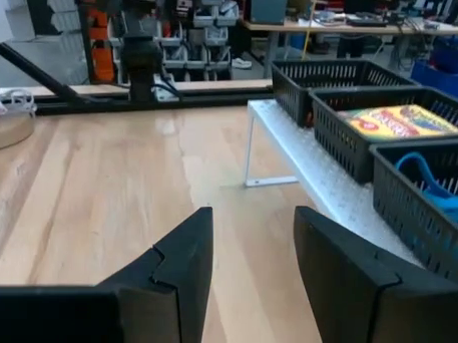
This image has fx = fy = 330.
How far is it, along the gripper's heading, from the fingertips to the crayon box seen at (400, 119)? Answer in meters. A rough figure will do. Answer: About 0.21 m.
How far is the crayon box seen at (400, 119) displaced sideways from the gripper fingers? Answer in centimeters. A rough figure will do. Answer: Right by 16 cm.
